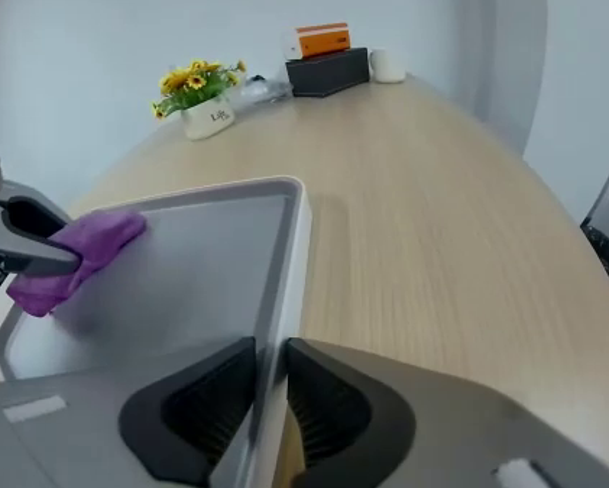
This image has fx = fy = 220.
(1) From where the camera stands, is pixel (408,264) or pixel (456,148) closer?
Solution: pixel (408,264)
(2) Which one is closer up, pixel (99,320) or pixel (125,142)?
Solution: pixel (99,320)
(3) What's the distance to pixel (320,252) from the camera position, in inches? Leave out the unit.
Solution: 6.8
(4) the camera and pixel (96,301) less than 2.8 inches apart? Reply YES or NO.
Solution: NO.
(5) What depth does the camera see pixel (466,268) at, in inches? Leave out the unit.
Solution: 5.5
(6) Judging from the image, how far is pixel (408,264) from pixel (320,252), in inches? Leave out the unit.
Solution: 2.6
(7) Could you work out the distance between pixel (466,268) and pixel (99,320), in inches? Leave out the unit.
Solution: 11.3
